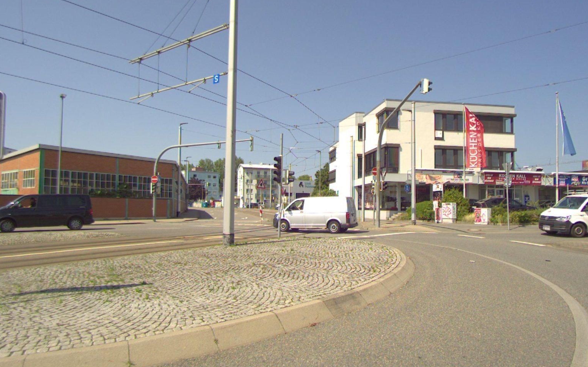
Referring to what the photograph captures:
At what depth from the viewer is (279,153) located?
1546 centimetres

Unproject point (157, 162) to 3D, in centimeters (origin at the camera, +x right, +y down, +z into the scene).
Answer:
(-1365, -202, 3794)

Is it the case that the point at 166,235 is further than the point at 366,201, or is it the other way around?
the point at 366,201

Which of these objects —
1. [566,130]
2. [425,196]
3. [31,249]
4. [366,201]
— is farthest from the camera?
[366,201]

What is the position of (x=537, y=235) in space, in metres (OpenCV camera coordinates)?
(11.14, 2.29, 16.95)

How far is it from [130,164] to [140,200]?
372 cm

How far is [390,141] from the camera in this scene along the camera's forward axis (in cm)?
3682

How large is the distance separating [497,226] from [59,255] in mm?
20956

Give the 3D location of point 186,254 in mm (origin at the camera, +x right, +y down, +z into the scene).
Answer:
(-2784, 1760, 9722)

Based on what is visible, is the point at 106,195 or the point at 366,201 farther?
the point at 366,201

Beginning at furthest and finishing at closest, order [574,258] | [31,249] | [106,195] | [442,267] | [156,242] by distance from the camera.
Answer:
1. [106,195]
2. [156,242]
3. [31,249]
4. [574,258]
5. [442,267]

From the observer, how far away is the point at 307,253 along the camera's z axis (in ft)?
30.0

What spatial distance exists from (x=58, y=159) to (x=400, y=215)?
2823 cm

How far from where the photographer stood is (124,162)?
35.2 m

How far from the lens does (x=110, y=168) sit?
112 feet

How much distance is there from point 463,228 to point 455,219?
5.84 meters

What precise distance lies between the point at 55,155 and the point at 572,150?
122 ft

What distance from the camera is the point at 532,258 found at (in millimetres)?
9996

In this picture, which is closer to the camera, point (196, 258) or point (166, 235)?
point (196, 258)

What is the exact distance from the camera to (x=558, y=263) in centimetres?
917

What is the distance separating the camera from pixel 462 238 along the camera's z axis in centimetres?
1571

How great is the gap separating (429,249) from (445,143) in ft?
96.7

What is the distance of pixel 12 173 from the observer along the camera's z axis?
32936 mm
